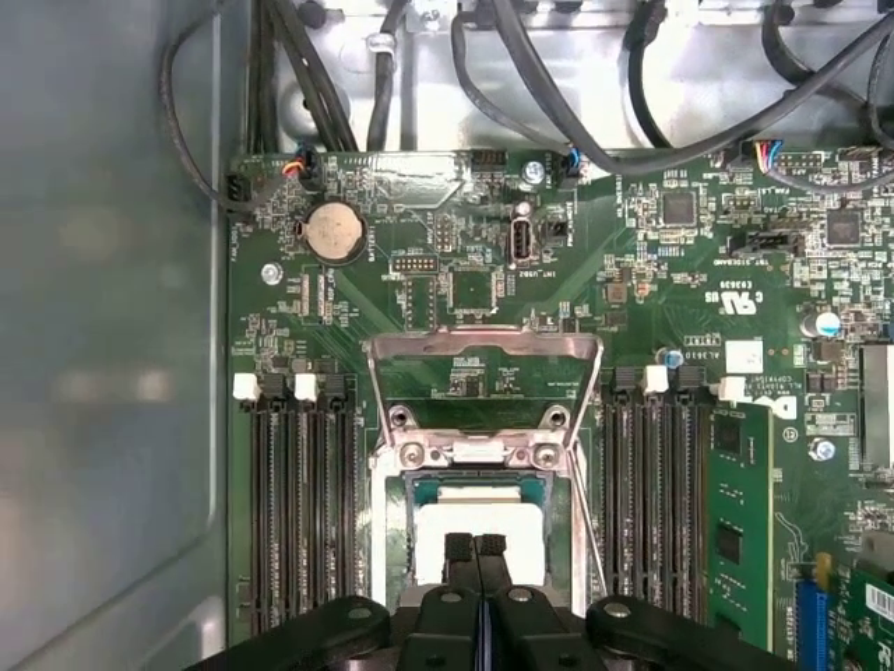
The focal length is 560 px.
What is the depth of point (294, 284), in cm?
20.0
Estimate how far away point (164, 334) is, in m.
0.164
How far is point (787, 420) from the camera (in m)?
0.194
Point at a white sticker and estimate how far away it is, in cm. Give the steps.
Location: (743, 355)
Edges: (725, 357), (763, 357)
Size in the image = 763 - 725 = 38 px
True size ~ 1.3 cm
Depth = focal length * true size / size in the image = 560 * 1.3 / 38 = 19.2 cm
